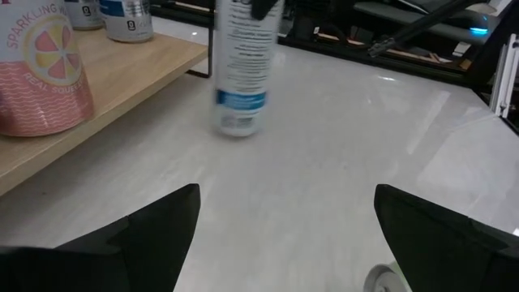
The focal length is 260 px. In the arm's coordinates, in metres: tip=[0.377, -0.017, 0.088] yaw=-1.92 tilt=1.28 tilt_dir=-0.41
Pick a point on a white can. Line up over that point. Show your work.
White can: at (247, 35)
Going straight down, the gripper lands: below the image
Offset right in the image ≈ -0.026 m
Offset up in the image ≈ 0.157 m
Image right, in the arm's axes = (cos(yaw), sin(yaw)) = (cos(-1.92), sin(-1.92)) = (-0.342, -0.940)
Image up, in the arm's axes = (-sin(yaw), cos(yaw)) = (0.940, -0.342)
Move = offset right · image right + offset up · image up = -0.026 · (-0.342, -0.940) + 0.157 · (0.940, -0.342) = (0.156, -0.029) m
Goal = tip + move = (0.377, -0.017) + (0.156, -0.029) = (0.533, -0.046) m
Length of the move = √(0.156² + (-0.029)²) = 0.159 m
Lined up before moving (within 0.02 m)? 0.159 ≥ 0.02, so no
